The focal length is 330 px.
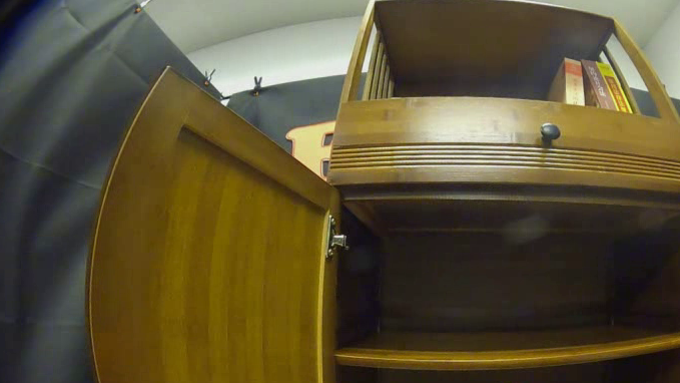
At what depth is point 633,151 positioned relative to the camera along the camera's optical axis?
0.996 feet

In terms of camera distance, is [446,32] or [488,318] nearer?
[488,318]

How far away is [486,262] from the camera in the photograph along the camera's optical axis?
2.042 ft

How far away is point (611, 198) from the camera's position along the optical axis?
11.80 inches

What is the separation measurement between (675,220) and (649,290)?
0.181m

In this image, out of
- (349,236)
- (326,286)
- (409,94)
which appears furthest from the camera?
(409,94)

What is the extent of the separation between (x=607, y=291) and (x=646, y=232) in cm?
21.9

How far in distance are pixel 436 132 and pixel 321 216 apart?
19.0cm

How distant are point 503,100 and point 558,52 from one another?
499 mm

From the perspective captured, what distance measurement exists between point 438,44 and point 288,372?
0.879 metres

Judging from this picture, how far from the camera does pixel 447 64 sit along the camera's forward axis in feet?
2.717

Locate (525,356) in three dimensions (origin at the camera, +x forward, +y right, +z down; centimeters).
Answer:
(27.0, 20.3, 20.8)

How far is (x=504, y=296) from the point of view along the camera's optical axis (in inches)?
23.25

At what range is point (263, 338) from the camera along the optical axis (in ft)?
0.791

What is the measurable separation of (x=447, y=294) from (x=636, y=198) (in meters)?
0.456

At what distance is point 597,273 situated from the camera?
21.09 inches

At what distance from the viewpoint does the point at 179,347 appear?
0.531ft

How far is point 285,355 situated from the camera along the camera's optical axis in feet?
0.868

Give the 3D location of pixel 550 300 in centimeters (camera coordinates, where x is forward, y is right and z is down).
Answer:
(55.6, 46.0, 26.3)

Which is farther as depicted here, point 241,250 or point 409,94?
point 409,94

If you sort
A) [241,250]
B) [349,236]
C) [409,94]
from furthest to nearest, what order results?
[409,94]
[349,236]
[241,250]

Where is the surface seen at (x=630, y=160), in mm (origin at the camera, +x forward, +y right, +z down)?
(300, 377, -72)

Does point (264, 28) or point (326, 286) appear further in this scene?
point (264, 28)
